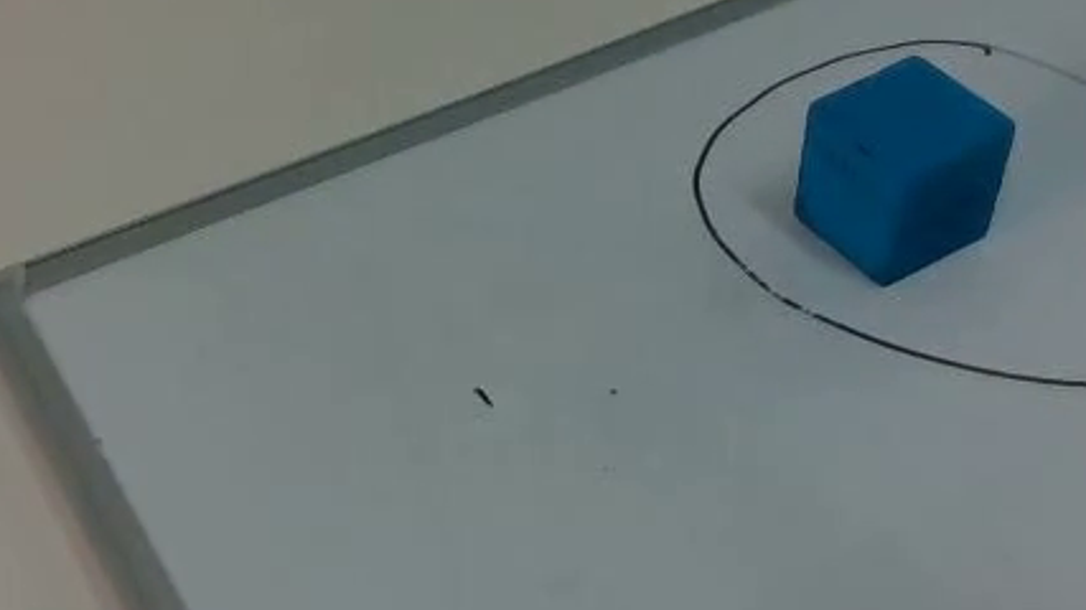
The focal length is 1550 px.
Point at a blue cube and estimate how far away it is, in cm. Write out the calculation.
Pixel: (906, 153)
Edge pixels: (819, 100), (985, 235)
Apparent size = √((985 − 819)² + (235 − 100)²) = 214 px
Actual size ≈ 7.8 cm
Distance = focal length × actual size ÷ apparent size = 1550 × 7.8 ÷ 214 = 56.5 cm
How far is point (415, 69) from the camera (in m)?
0.657
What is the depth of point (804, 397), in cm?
51.9
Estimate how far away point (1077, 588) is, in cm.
46.4
